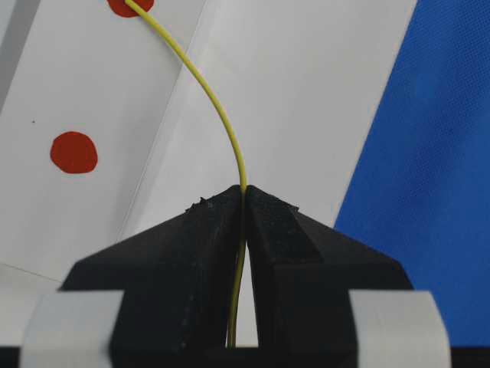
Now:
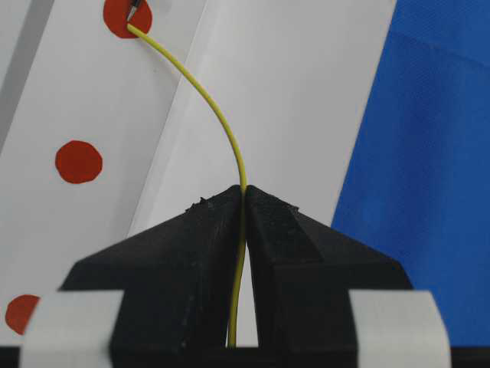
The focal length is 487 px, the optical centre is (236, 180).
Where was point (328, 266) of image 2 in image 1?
on the gripper
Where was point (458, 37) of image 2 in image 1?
out of view
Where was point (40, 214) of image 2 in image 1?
[89, 47]
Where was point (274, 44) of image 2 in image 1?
out of view
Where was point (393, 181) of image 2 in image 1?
[446, 55]
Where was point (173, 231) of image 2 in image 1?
on the gripper
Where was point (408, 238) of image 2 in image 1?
[456, 116]
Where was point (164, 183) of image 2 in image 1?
[213, 34]
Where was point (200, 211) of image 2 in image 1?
on the gripper
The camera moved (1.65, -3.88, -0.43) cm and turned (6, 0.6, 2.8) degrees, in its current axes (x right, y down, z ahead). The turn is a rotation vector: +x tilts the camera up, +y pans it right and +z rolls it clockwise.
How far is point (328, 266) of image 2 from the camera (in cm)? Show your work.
Match in image 1: it moves with the camera, so can't triangulate
Depth ≈ 7.6 cm
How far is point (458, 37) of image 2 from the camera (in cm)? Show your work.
Match in image 1: out of view, so can't triangulate
Depth ≈ 23.5 cm
